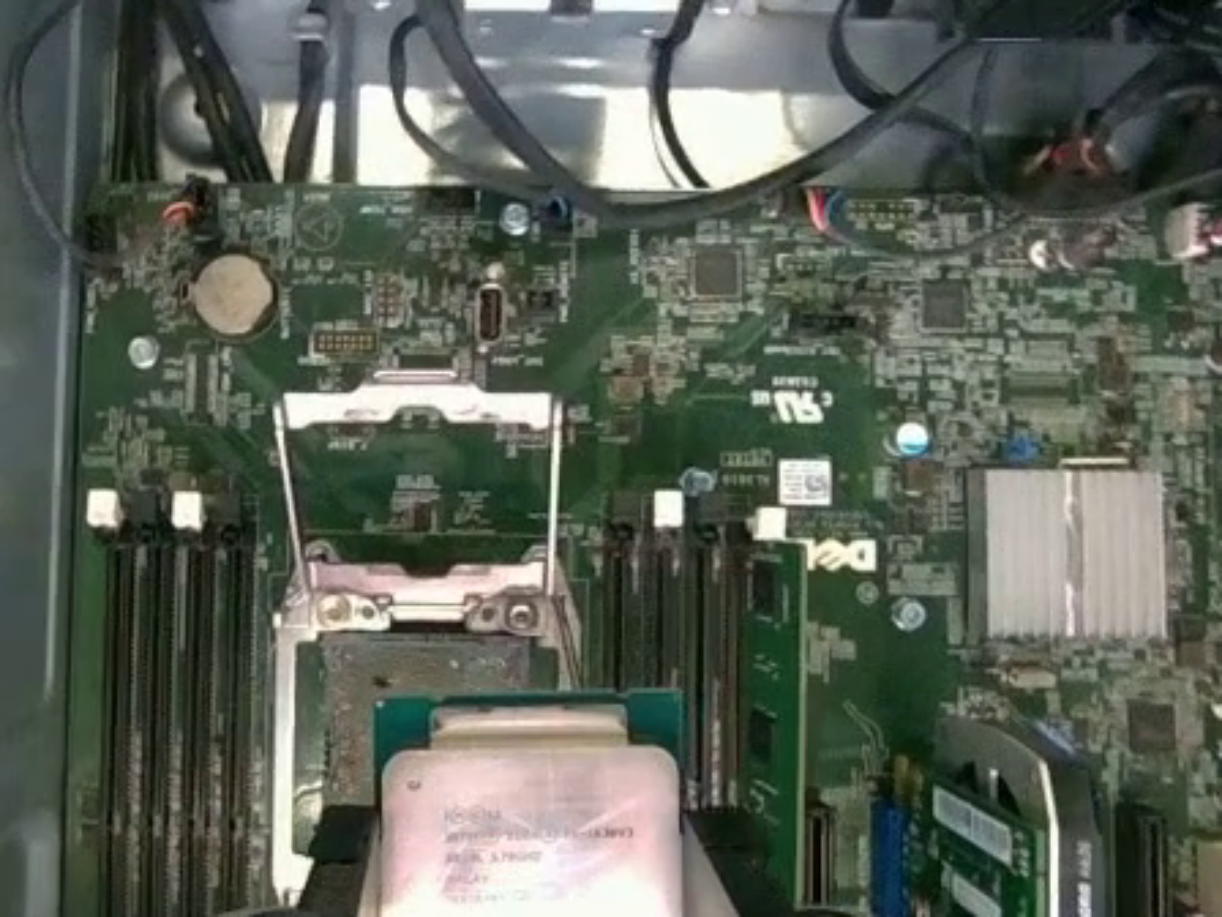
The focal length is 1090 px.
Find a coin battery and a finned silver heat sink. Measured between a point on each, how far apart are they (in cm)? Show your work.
Coin battery: at (238, 293), depth ≈ 27.1 cm
Finned silver heat sink: at (1073, 558), depth ≈ 26.1 cm
Gap in the image plane ≈ 21.4 cm
Depth gap = 27.1 - 26.1 = 1.0 cm
Straight-line distance = √(gap in the image plane² + depth gap²) = √(21.4² + 1.0²) = 21.4 cm
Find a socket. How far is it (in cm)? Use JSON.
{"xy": [339, 708], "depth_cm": 26.7}
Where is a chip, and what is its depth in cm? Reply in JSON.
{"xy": [533, 885], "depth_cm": 15.0}
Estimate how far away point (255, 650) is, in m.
0.271
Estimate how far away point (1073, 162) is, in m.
0.271
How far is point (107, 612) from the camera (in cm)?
26.8
